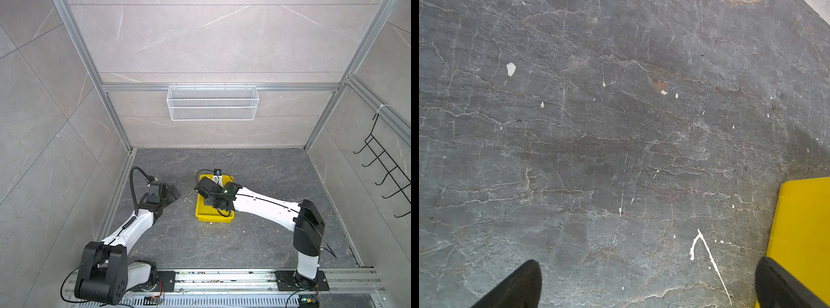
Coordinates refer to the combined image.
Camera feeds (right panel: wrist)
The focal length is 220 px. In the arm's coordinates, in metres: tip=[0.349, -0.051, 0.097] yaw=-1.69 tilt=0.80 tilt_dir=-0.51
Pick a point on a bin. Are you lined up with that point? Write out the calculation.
Bin: pixel (829, 234)
Going straight down, the gripper lands at: (608, 250)
Gap right in the image ≈ 0.166 m
Gap up in the image ≈ 0.009 m
Image right, in the arm's axes = (cos(yaw), sin(yaw)) = (cos(-1.69), sin(-1.69)) = (-0.119, -0.993)
Image up, in the arm's axes = (-sin(yaw), cos(yaw)) = (0.993, -0.119)
Move = gap right × image right + gap up × image up = 0.166 × (-0.119, -0.993) + 0.009 × (0.993, -0.119) = (-0.011, -0.166) m
Target = tip + move = (0.349, -0.051) + (-0.011, -0.166) = (0.338, -0.217) m
Distance to move = √((-0.011)² + (-0.166)²) = 0.166 m
Lined up (within 0.02 m)? 0.166 ≥ 0.02, so no
